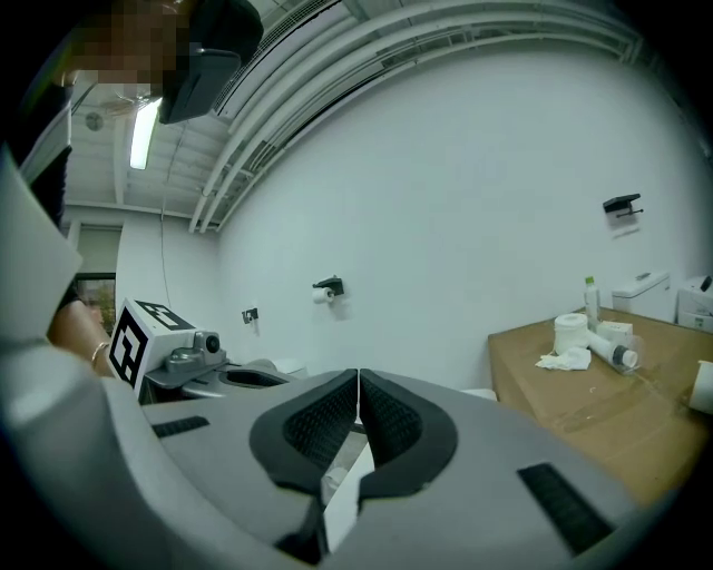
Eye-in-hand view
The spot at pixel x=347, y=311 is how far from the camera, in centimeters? about 101.7 centimeters
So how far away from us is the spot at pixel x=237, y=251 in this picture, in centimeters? about 182.4 centimeters
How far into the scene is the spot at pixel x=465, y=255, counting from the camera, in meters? about 0.693 meters
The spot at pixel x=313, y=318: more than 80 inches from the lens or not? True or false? false
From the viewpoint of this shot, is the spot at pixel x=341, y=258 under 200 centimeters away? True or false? true
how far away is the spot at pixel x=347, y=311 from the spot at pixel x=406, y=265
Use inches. about 17.6 inches
